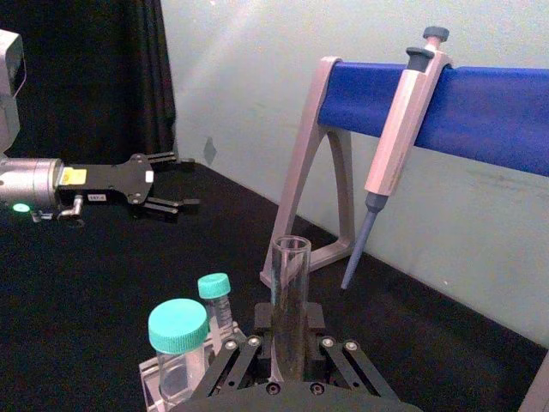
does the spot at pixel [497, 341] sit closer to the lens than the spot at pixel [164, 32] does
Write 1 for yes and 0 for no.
1
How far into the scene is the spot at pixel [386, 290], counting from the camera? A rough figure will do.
17 inches
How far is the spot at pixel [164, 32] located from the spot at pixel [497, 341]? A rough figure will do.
38 inches
